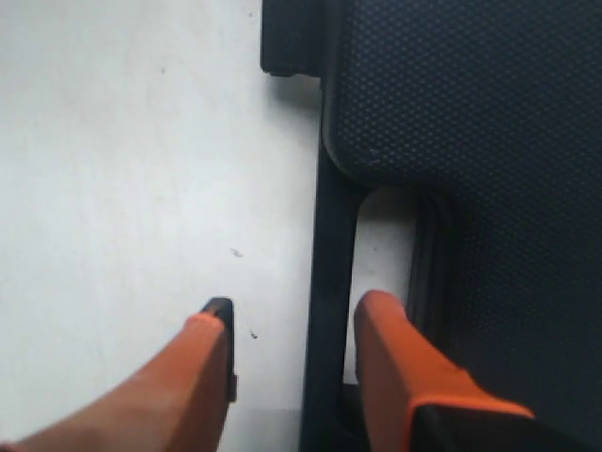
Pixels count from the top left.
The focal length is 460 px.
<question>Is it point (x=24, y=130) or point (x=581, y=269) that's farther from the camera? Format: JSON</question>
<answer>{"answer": "point (x=24, y=130)"}</answer>
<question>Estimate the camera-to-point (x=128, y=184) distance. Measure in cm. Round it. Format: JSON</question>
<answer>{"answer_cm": 18}</answer>
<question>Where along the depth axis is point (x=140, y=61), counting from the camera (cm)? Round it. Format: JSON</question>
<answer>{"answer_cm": 17}</answer>
